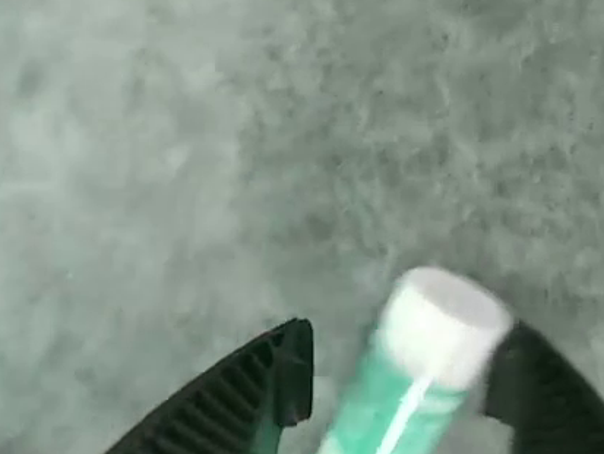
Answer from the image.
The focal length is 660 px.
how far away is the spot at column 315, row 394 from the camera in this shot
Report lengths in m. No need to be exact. around 0.13 m
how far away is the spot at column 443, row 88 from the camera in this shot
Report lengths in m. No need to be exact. around 0.11 m
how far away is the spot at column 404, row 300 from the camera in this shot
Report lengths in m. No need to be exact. around 0.12 m
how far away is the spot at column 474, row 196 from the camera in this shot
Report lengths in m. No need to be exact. around 0.11 m
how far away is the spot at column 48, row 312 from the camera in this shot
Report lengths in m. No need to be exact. around 0.14 m
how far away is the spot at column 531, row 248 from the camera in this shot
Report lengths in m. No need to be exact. around 0.11 m
